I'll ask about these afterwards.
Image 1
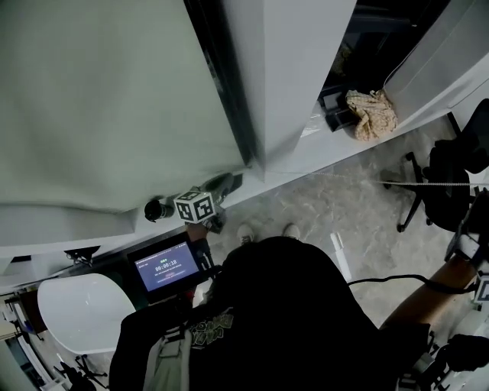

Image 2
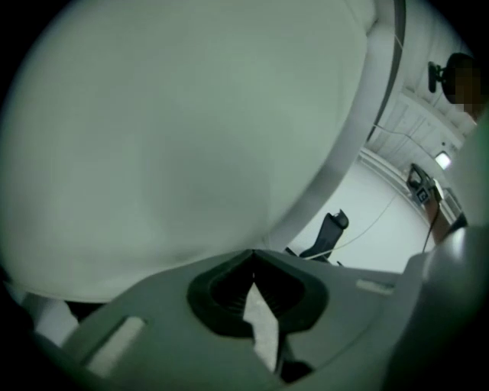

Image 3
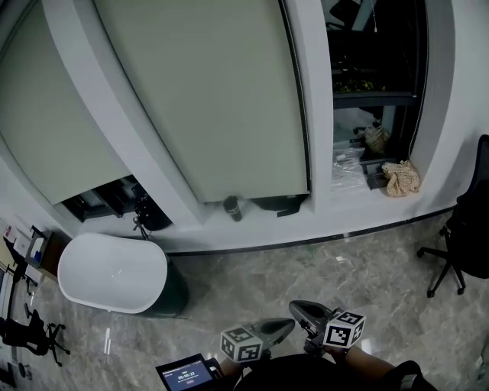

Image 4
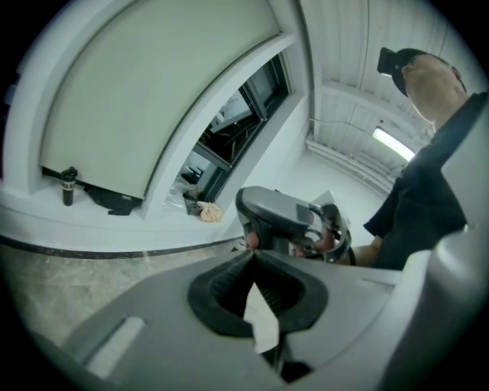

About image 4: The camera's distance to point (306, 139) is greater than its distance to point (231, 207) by 745 mm.
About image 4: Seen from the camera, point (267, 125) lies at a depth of 1279 mm.
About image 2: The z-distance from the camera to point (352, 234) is 1627 mm.
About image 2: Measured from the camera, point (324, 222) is 1136 mm away.
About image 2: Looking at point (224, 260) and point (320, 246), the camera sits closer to point (224, 260).
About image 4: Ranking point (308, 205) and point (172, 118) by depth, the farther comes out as point (172, 118).
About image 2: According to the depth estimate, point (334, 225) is 1163 mm from the camera.
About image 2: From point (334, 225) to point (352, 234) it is 1080 mm.
